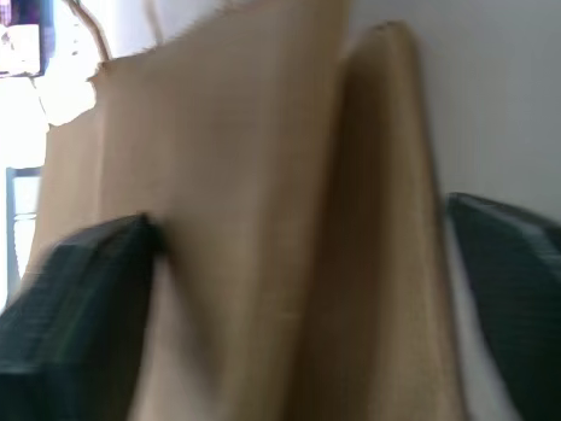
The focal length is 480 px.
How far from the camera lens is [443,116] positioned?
9.4 centimetres

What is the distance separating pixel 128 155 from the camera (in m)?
0.121

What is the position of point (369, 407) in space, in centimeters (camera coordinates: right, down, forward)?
(1.7, 3.7, 9.1)

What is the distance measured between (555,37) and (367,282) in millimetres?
54

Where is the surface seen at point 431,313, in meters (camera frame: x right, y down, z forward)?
(0.027, 0.018, 0.087)

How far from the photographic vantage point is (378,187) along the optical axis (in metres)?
0.095

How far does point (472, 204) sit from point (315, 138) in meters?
0.030

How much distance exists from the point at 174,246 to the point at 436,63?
63 millimetres

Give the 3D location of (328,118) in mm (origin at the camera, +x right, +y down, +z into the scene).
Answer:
(9, -17, 87)

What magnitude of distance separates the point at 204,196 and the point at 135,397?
37 mm

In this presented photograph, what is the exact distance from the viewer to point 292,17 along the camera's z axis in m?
0.084

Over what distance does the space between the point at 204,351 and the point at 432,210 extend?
0.162 ft

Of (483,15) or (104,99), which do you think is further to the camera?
(104,99)

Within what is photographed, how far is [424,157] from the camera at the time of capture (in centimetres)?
9.4

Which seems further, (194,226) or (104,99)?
(104,99)

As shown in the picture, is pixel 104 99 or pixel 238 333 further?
pixel 104 99

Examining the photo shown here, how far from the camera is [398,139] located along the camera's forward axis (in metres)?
0.095

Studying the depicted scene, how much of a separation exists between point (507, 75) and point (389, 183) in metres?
0.028

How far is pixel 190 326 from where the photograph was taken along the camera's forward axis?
87 mm

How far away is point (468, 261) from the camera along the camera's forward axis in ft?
0.284

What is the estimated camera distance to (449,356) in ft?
0.283
